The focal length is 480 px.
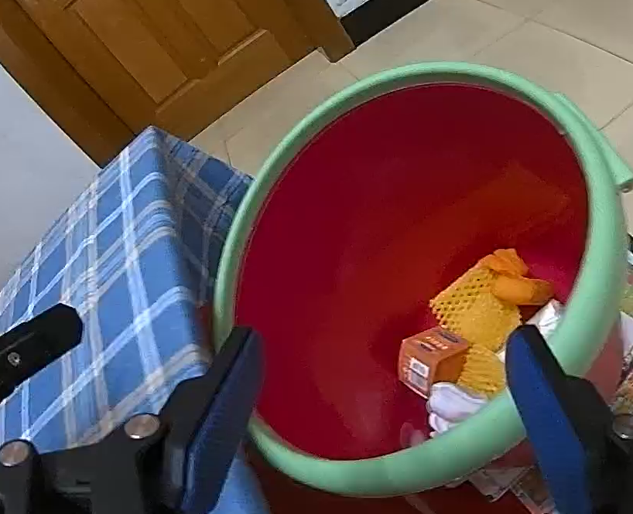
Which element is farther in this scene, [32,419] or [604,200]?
[32,419]

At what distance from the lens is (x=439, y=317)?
44.0cm

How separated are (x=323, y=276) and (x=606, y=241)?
244 millimetres

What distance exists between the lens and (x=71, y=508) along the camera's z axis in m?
0.073

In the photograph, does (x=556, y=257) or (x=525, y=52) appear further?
(x=525, y=52)

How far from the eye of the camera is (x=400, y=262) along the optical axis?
40.9 cm

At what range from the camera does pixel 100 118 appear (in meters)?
1.587

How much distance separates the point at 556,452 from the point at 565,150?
18.2 cm

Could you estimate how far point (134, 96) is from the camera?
5.486 ft

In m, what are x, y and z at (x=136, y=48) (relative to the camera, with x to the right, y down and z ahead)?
(-0.693, -0.750, 1.559)

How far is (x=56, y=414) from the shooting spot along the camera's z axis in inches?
10.92

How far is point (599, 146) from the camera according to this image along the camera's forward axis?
0.591 feet

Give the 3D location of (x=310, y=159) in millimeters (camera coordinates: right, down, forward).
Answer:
(-5, -68, 329)

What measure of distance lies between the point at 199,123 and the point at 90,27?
1.940ft

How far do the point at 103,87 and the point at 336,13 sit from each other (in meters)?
0.921

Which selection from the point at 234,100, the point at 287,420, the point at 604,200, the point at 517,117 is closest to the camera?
the point at 604,200

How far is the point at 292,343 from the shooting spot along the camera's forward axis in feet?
1.118

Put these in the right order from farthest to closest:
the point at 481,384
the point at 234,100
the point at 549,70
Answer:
1. the point at 234,100
2. the point at 549,70
3. the point at 481,384

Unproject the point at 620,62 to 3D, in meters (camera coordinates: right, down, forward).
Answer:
(0.702, -0.450, 0.875)

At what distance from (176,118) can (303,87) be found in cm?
54.4

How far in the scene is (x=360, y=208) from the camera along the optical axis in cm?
36.3

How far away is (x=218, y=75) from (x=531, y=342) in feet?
5.903

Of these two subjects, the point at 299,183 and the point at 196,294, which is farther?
the point at 299,183
